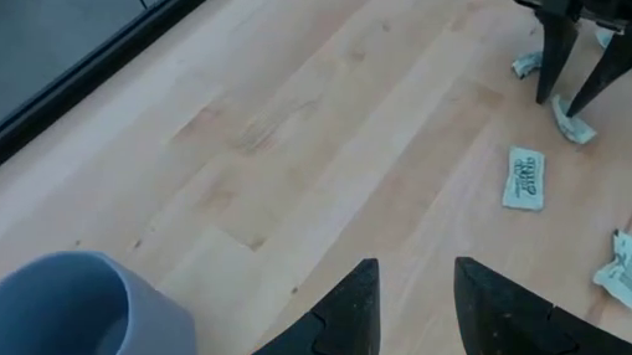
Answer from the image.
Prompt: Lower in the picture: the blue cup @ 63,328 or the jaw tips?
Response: The blue cup @ 63,328.

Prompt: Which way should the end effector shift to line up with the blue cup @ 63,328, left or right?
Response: Left.

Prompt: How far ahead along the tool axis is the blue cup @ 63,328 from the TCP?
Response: 11.0 centimeters.

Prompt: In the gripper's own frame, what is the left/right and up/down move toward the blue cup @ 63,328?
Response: 20.7 centimeters left, 10.6 centimeters down.

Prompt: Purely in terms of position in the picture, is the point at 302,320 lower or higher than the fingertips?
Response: Lower.

